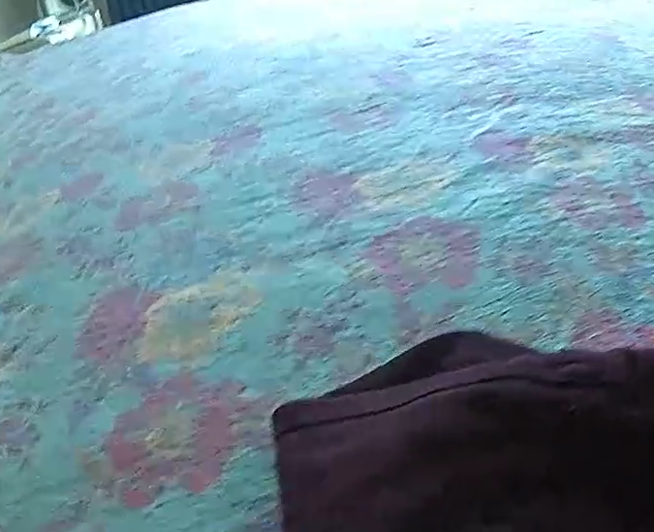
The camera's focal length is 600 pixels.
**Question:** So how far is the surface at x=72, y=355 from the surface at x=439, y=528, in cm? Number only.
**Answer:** 24.1

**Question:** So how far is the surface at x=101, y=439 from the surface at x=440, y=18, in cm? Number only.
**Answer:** 81.2

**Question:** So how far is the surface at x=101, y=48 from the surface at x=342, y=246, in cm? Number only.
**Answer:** 104.0

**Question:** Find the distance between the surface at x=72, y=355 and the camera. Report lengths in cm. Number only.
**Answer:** 32.4

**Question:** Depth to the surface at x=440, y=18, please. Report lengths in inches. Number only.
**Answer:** 34.2

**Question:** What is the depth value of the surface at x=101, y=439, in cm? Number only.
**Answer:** 26.6

